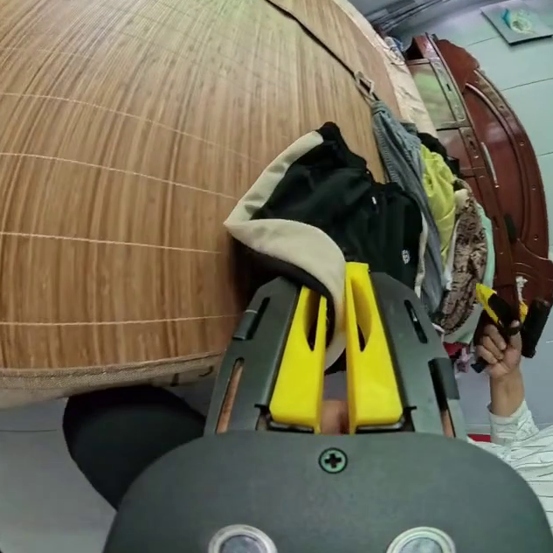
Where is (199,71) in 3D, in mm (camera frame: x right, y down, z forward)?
(-131, -292, 282)

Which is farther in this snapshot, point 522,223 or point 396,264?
point 522,223

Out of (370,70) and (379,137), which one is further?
(370,70)

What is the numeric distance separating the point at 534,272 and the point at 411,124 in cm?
115.4

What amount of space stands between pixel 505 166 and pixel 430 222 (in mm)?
1117

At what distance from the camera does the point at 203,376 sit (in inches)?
10.74

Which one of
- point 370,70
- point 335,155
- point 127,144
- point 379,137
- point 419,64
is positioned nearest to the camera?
point 127,144

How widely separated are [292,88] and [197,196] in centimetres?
34.2

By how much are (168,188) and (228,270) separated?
0.376 ft

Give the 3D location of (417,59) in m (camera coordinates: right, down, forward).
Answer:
(0.962, -1.672, 1.205)

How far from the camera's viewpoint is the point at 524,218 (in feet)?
3.030

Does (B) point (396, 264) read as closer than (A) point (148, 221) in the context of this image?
No

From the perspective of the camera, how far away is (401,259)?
469 millimetres

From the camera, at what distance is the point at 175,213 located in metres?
0.254

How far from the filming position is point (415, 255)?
19.82 inches

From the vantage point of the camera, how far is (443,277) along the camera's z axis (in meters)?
0.690

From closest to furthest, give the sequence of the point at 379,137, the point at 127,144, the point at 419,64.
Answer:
the point at 127,144
the point at 379,137
the point at 419,64

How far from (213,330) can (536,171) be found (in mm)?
1837

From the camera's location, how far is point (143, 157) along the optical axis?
0.763 feet

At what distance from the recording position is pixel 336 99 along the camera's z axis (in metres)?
0.539

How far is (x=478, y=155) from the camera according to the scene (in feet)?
3.341

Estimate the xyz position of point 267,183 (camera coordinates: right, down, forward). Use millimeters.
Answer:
(-15, -126, 323)

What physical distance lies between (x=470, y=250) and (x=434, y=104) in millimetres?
1196
